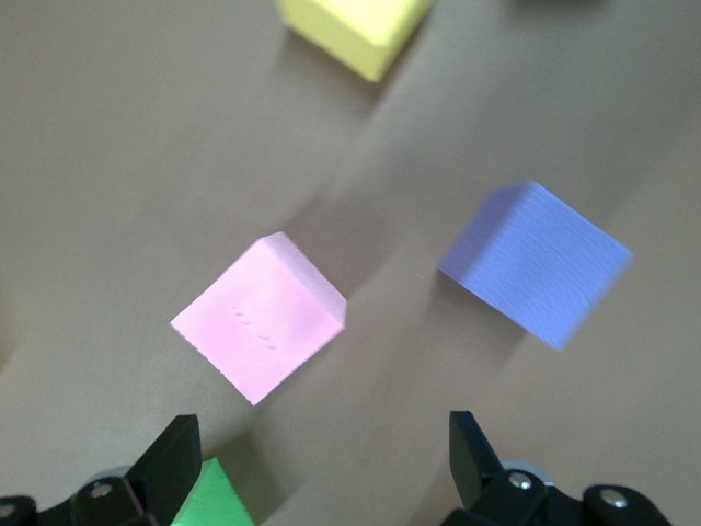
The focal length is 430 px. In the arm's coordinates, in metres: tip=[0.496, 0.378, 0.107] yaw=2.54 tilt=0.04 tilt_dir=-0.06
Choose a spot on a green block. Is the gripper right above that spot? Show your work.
Green block: pixel (213, 503)
Going straight down, the gripper lands at: (340, 335)
Offset right in the picture ≈ -0.077 m
Offset up in the picture ≈ -0.096 m
Picture right, in the arm's axes = (cos(yaw), sin(yaw)) = (cos(2.54), sin(2.54)) = (-0.824, 0.566)
Picture up, in the arm's axes = (-sin(yaw), cos(yaw)) = (-0.566, -0.824)
Move = offset right × picture right + offset up × picture up = -0.077 × (-0.824, 0.566) + (-0.096) × (-0.566, -0.824) = (0.118, 0.036) m
New position = tip + move = (0.496, 0.378) + (0.118, 0.036) = (0.614, 0.414) m
Distance to move = √(0.118² + 0.036²) = 0.123 m
Lined up (within 0.02 m)? 0.123 ≥ 0.02, so no
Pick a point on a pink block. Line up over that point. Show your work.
Pink block: pixel (271, 311)
Going straight down, the gripper lands at: (340, 335)
Offset right in the picture ≈ -0.030 m
Offset up in the picture ≈ 0.030 m
Picture right, in the arm's axes = (cos(yaw), sin(yaw)) = (cos(2.54), sin(2.54)) = (-0.824, 0.566)
Picture up, in the arm's axes = (-sin(yaw), cos(yaw)) = (-0.566, -0.824)
Move = offset right × picture right + offset up × picture up = -0.030 × (-0.824, 0.566) + 0.030 × (-0.566, -0.824) = (0.008, -0.042) m
New position = tip + move = (0.496, 0.378) + (0.008, -0.042) = (0.504, 0.336) m
Distance to move = √(0.008² + (-0.042)²) = 0.043 m
Lined up to begin with (within 0.02 m)? 0.043 ≥ 0.02, so no
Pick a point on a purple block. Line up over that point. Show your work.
Purple block: pixel (529, 254)
Going straight down, the gripper lands at: (340, 335)
Offset right in the picture ≈ 0.096 m
Offset up in the picture ≈ 0.058 m
Picture right, in the arm's axes = (cos(yaw), sin(yaw)) = (cos(2.54), sin(2.54)) = (-0.824, 0.566)
Picture up, in the arm's axes = (-sin(yaw), cos(yaw)) = (-0.566, -0.824)
Move = offset right × picture right + offset up × picture up = 0.096 × (-0.824, 0.566) + 0.058 × (-0.566, -0.824) = (-0.112, 0.007) m
New position = tip + move = (0.496, 0.378) + (-0.112, 0.007) = (0.384, 0.385) m
Distance to move = √((-0.112)² + 0.007²) = 0.112 m
Lined up to begin with (within 0.02 m)? 0.112 ≥ 0.02, so no
